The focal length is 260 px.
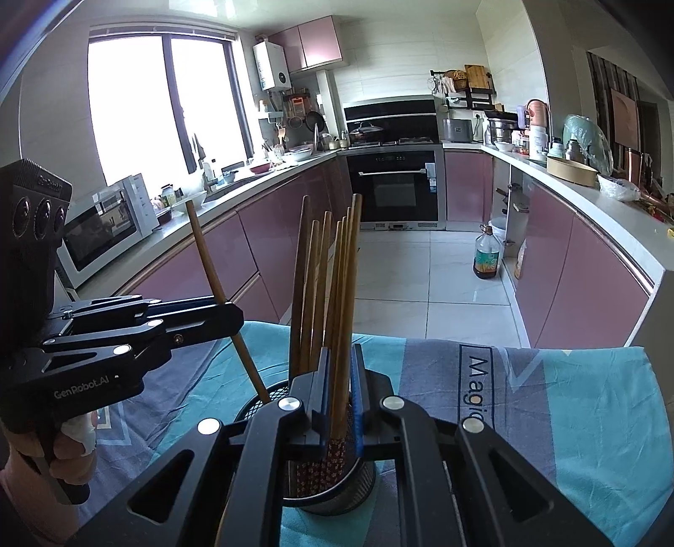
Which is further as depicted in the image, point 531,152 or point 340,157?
point 340,157

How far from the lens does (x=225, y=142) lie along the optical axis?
167.3cm

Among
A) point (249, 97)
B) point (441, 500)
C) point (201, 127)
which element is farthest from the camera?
point (249, 97)

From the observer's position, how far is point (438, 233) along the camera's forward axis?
2.068 meters

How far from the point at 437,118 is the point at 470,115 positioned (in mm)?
337

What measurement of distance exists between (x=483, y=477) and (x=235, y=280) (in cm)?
103.9

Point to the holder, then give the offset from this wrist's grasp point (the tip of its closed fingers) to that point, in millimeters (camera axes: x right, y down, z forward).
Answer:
[332,489], offset (-4, 61, -30)

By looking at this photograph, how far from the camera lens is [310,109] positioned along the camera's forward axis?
2.138 meters

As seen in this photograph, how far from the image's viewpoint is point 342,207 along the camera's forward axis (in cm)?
222.2

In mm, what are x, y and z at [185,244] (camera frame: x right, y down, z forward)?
(-500, -152, 729)

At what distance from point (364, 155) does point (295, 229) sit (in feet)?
3.325

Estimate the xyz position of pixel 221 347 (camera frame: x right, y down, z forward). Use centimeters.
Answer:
(-16.0, 7.7, 32.1)

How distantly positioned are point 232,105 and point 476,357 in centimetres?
239.2

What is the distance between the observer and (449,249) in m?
1.832

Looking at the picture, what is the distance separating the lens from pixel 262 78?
162.1 cm

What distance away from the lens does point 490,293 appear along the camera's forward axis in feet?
4.408

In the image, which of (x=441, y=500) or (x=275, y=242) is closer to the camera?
(x=441, y=500)

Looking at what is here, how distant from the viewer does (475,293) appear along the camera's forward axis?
1381 millimetres
